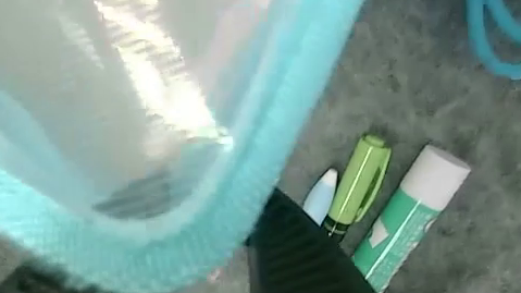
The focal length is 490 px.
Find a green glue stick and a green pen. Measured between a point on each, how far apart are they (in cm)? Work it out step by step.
Green glue stick: at (410, 218), depth ≈ 21.4 cm
Green pen: at (359, 183), depth ≈ 21.5 cm
Offset across the image ≈ 2.6 cm
Depth offset = 21.5 - 21.4 = 0.1 cm
Total distance = √(offset across the image² + depth offset²) = √(2.6² + 0.1²) = 2.6 cm
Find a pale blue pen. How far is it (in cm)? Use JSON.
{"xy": [319, 196], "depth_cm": 21.9}
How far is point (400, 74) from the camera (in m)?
0.206
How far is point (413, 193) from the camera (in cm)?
21.4
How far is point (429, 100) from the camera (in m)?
0.209
